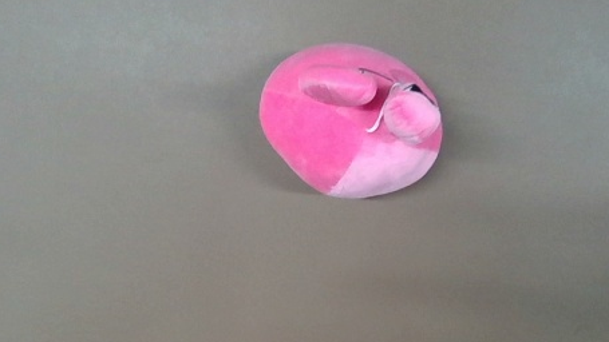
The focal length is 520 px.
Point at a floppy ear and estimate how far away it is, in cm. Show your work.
Location: (332, 84)
Edges: (298, 80), (376, 90)
Size in pixels = √((376 - 298)² + (90 - 80)²) = 79 px
Actual size ≈ 6.3 cm
Distance = focal length × actual size / size in pixels = 520 × 6.3 / 79 = 41.5 cm
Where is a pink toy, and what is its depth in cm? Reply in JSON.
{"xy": [350, 116], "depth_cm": 44.2}
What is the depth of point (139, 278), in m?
0.663
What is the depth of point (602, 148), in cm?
58.0
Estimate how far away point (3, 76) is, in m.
0.610
